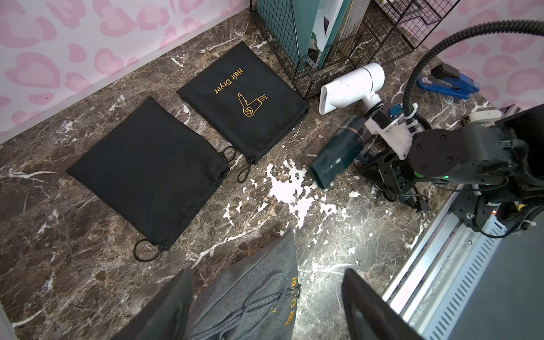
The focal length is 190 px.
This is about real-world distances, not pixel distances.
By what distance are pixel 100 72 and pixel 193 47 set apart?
0.22 meters

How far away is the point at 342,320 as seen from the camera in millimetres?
353

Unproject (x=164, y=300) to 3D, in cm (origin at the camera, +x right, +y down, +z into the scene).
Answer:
(-3.7, 4.4, 6.9)

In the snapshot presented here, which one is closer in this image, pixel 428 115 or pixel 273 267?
pixel 273 267

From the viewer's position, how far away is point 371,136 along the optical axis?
40.0 centimetres

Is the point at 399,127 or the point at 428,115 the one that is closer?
the point at 399,127

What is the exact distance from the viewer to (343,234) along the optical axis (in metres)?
0.40

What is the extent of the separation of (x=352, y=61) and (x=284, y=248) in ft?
1.68

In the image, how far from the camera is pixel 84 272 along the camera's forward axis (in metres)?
0.33

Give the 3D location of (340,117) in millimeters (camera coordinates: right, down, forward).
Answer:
(188, -123, 479)

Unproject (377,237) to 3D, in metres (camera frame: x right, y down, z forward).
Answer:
(0.238, 0.135, 0.403)

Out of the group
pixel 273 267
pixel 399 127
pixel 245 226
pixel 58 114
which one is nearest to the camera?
pixel 273 267

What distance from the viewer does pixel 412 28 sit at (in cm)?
57.8

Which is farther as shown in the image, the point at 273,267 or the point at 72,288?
the point at 72,288

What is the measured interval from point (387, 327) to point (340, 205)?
14.76 inches

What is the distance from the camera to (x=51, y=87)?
402mm

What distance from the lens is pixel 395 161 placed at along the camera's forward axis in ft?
1.09

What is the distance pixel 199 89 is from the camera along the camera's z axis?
0.45 metres

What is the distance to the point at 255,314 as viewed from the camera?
0.834 ft

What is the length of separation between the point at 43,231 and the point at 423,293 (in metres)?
0.73

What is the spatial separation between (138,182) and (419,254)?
0.59 m

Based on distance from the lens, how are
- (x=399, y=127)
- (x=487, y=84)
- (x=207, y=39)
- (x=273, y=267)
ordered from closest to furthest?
(x=273, y=267) → (x=399, y=127) → (x=207, y=39) → (x=487, y=84)

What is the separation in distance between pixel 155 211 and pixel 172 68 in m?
0.33
